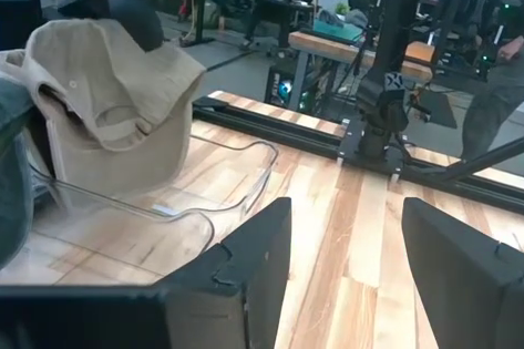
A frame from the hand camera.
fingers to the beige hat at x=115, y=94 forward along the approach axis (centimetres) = 32.2
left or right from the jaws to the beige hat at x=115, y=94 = left
